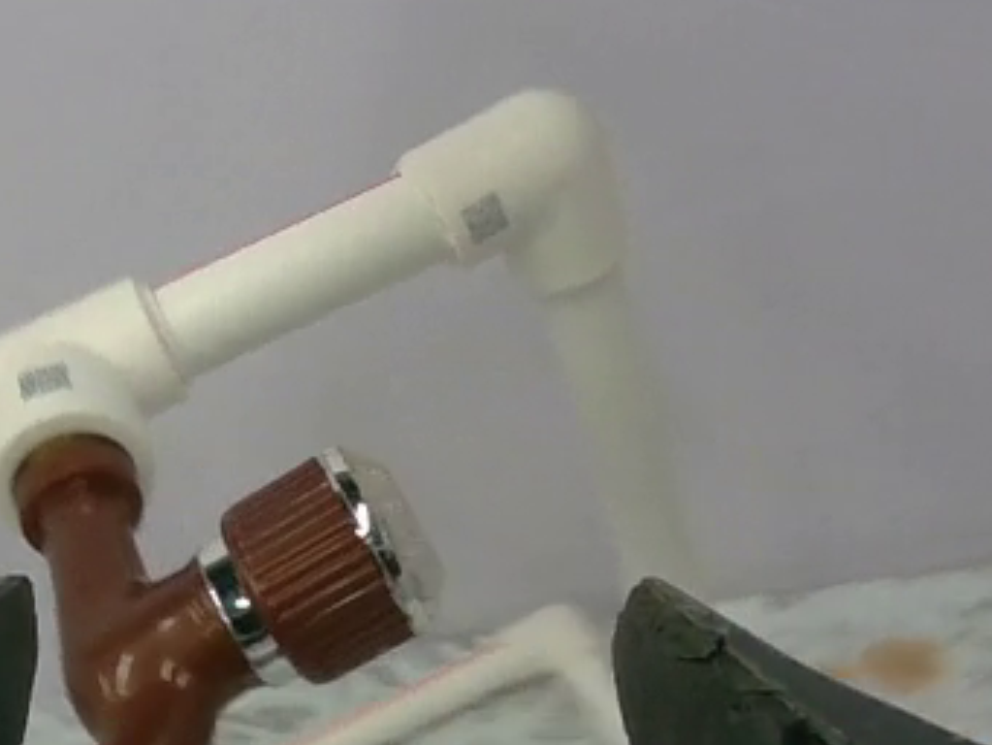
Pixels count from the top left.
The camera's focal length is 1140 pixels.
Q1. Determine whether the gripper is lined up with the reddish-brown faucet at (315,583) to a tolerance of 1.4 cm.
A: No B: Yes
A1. A

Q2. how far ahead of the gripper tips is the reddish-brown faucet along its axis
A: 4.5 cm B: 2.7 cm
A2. B

